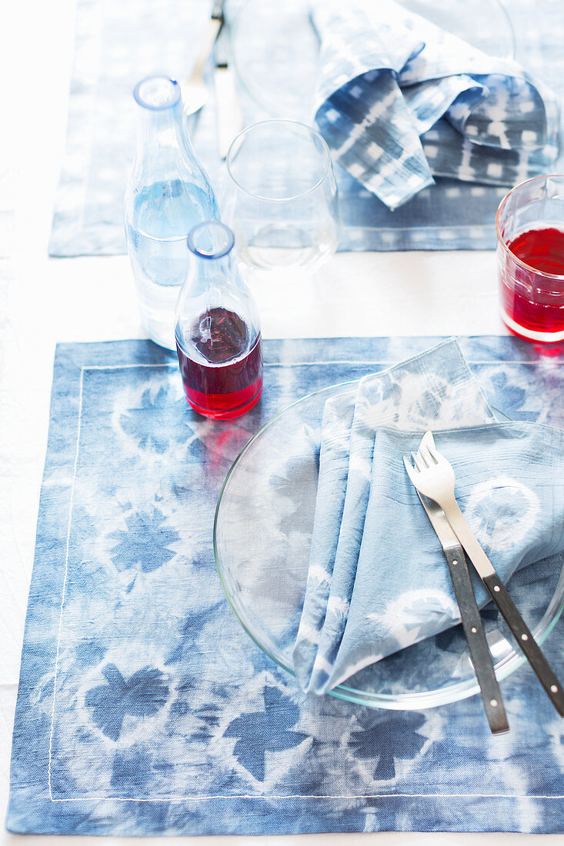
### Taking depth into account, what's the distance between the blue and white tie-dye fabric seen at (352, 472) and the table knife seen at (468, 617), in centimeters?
Approx. 12 centimeters.

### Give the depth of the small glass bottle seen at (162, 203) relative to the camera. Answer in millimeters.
Approx. 820 millimeters.

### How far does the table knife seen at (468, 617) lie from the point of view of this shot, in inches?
Approx. 28 inches.

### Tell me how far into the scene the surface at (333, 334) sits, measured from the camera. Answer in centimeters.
Approx. 89 centimeters.

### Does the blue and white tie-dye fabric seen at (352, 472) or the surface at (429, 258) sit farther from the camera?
The surface at (429, 258).

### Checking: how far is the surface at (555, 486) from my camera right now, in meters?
Approx. 0.73 meters.

